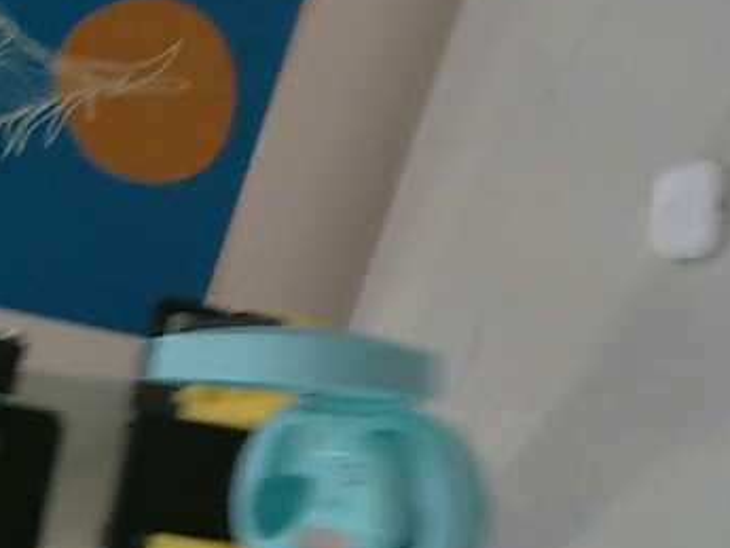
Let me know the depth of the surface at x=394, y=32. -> 0.836 metres
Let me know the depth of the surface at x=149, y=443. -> 0.225 metres
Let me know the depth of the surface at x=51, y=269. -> 0.755 metres
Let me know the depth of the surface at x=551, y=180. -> 0.625 metres
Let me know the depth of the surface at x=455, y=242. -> 0.709 metres
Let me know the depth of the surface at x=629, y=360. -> 0.518 metres
